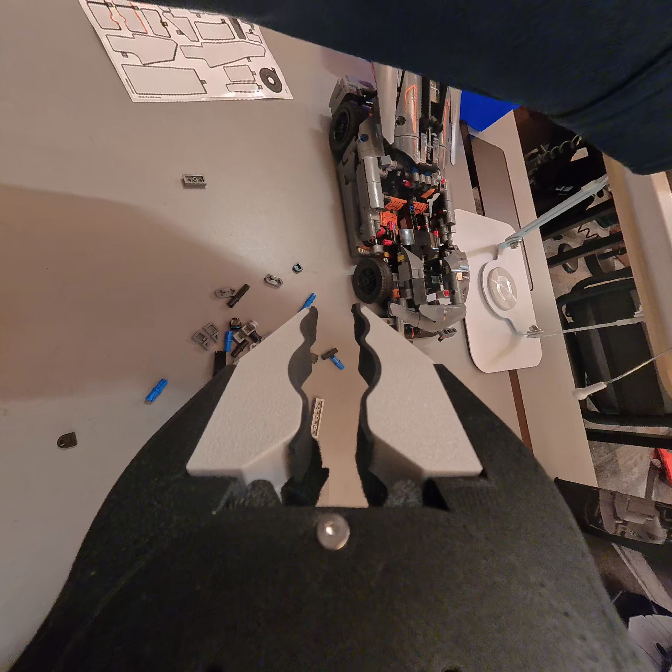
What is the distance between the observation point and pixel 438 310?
0.864 ft

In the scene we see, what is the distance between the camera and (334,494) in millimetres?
240

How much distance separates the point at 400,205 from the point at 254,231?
0.15 m

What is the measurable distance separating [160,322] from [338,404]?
15.6 centimetres

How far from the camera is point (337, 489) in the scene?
0.24 meters

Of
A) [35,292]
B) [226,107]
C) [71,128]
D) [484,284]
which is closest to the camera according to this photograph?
[35,292]

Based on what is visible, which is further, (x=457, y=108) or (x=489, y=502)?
(x=457, y=108)

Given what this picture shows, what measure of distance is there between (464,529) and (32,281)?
25.1 centimetres

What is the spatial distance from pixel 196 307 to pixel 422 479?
20.4 centimetres

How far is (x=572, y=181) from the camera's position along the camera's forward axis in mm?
1692

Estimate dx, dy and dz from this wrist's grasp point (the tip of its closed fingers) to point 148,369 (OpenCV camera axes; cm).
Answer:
(-12.9, 3.7, 4.1)

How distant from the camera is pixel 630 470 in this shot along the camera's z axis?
2.13 meters

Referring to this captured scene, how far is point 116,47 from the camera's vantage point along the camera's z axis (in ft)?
0.71

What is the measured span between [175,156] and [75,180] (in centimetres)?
7.0

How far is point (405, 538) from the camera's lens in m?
0.05

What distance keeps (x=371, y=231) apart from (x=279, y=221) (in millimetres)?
86

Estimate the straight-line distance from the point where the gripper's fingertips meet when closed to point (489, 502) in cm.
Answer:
11.1

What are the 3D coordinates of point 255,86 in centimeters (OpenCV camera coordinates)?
(-7.8, -24.0, 27.2)

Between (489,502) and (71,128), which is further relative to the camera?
(71,128)

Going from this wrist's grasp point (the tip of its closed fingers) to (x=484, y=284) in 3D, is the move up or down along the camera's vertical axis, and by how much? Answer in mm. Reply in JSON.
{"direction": "up", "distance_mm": 56}

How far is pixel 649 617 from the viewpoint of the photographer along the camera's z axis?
0.28 metres

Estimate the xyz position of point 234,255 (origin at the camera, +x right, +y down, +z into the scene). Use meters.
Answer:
(-0.084, -0.067, 0.235)

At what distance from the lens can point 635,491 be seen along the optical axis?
2110mm

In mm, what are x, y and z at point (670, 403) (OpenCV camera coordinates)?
(1037, 208, 874)

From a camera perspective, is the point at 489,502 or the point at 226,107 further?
the point at 226,107

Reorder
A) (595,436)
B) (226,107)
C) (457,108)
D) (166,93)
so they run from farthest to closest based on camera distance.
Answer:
(595,436), (457,108), (226,107), (166,93)

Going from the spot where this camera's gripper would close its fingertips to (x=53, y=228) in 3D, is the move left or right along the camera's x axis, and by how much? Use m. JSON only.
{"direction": "left", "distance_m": 0.182}
